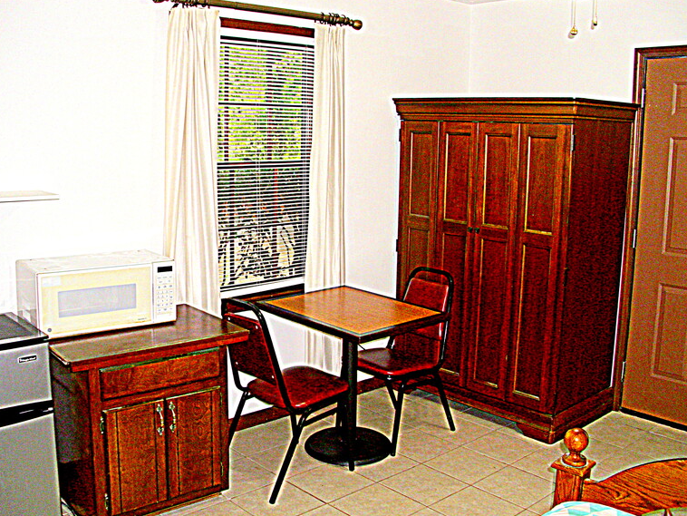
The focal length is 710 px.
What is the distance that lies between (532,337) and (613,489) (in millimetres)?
2061

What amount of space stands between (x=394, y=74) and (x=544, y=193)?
4.57ft

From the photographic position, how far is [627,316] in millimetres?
4515

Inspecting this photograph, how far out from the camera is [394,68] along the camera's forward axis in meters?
4.73

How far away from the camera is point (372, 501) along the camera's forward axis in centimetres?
339

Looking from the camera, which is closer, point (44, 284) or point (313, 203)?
point (44, 284)

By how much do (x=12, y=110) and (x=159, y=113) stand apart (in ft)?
2.36

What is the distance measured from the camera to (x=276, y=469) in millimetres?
3701

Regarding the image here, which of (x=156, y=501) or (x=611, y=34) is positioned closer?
(x=156, y=501)

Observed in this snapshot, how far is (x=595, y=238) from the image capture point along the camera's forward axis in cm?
417

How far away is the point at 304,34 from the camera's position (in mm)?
4146

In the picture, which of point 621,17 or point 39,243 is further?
point 621,17

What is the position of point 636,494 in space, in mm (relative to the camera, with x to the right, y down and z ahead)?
(841, 678, 2046)

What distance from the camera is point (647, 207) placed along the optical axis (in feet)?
14.3

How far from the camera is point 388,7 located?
4610 mm

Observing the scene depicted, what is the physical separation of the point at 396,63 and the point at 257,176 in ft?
4.39

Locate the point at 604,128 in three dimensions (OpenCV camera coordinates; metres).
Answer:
(1.48, -0.73, 4.05)

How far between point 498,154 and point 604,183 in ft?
2.12

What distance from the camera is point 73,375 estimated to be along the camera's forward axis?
9.78 ft

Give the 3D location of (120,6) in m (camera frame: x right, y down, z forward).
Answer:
(-1.07, -1.21, 3.43)

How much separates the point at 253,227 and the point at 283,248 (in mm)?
267
